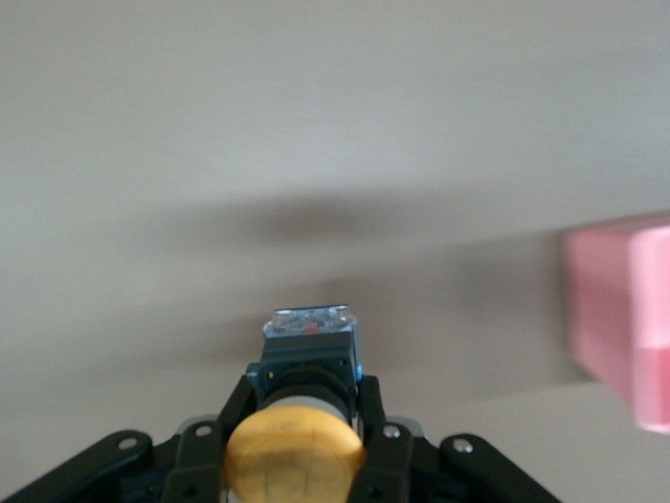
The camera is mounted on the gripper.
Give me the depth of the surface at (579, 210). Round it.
27 centimeters

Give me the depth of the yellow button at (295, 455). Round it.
11 centimeters

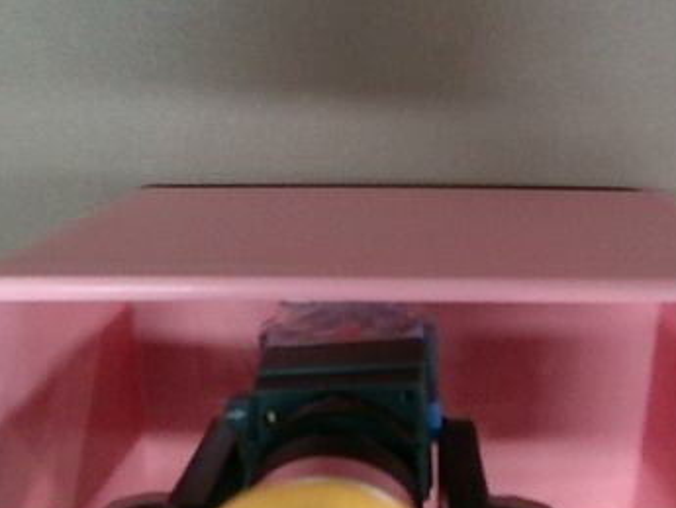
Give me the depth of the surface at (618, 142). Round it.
17 centimeters

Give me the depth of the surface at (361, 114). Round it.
17 centimeters

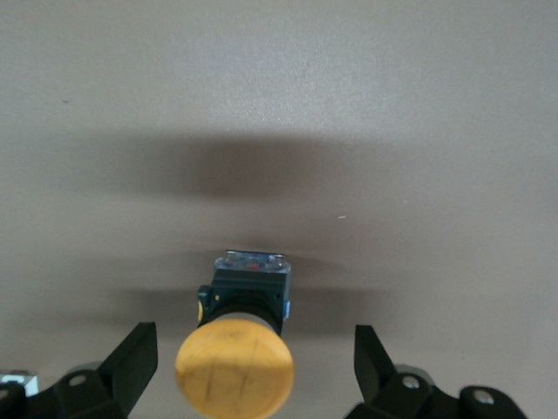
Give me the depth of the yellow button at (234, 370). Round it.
10 centimeters

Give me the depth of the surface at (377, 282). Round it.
18 centimeters

